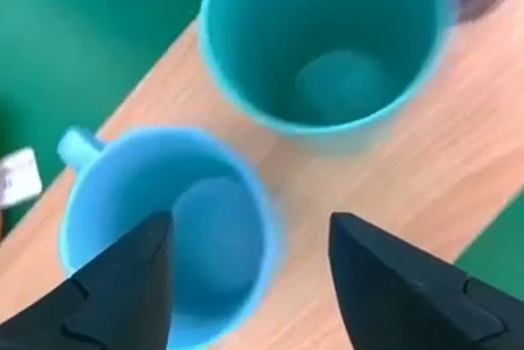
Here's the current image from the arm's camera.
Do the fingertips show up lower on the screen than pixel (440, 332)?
no

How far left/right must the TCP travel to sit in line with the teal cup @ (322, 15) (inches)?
right by 1.4 in

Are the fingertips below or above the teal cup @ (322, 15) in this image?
below

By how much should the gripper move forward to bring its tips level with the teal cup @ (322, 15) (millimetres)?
146 mm

